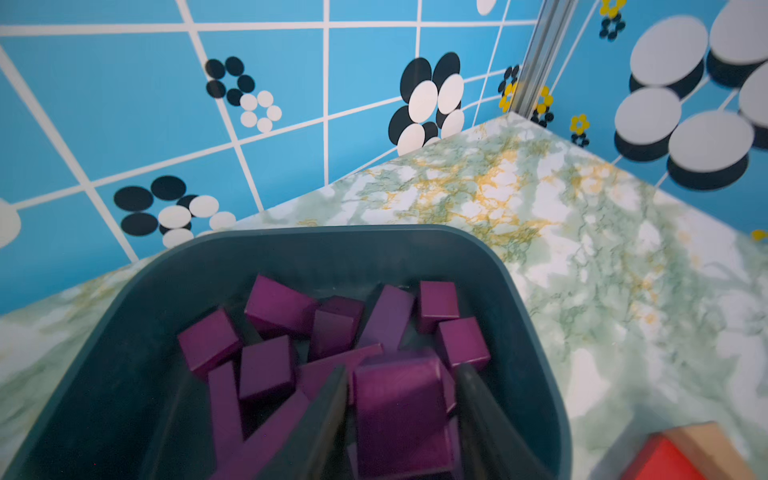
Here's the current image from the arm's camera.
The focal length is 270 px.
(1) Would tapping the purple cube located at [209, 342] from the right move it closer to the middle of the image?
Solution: no
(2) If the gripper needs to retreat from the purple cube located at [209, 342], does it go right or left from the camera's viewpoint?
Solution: right
